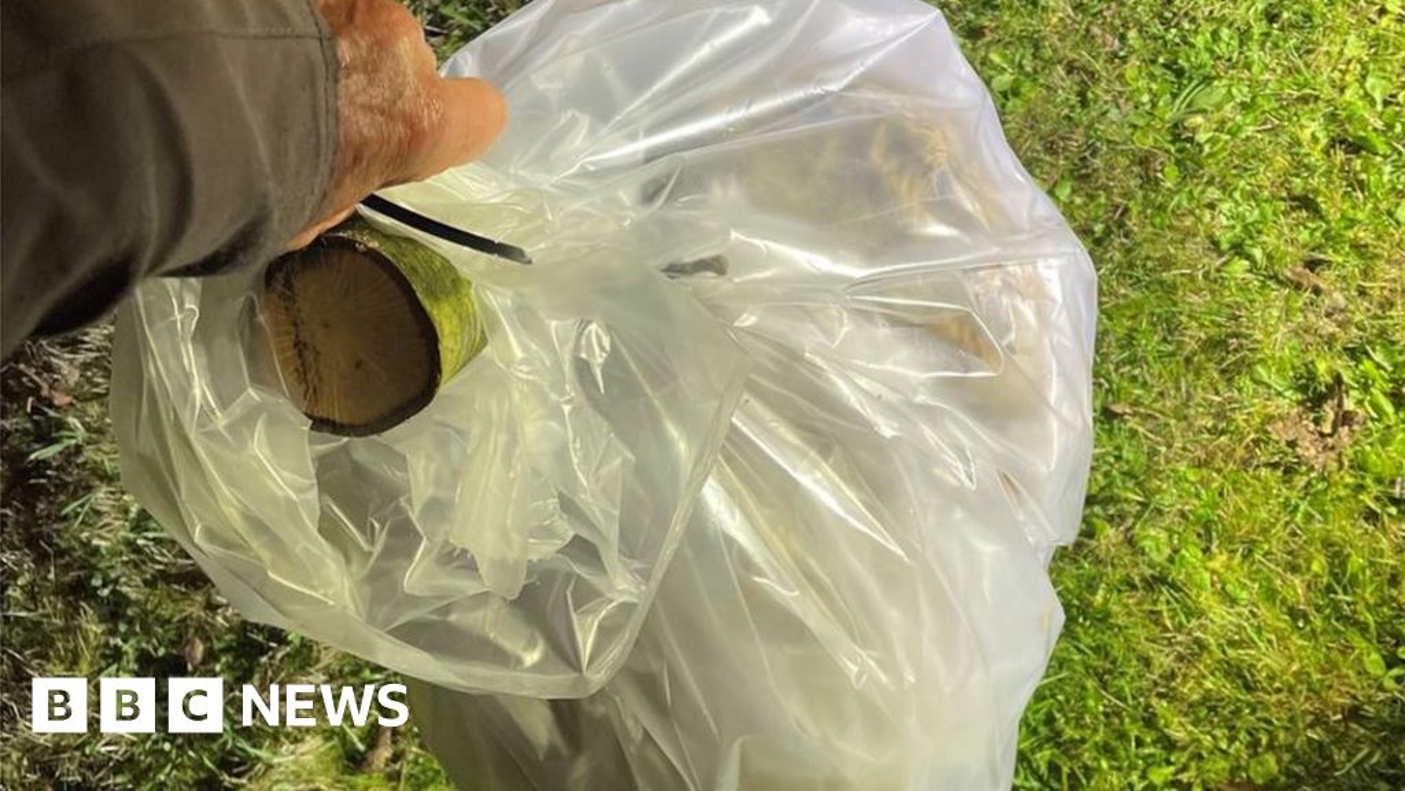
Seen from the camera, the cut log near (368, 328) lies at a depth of 822 mm.
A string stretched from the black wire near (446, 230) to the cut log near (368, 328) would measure 62 mm.
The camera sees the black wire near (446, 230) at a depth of 857 mm.
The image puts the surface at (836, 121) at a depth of 1020 mm.
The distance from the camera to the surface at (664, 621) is 934 mm.
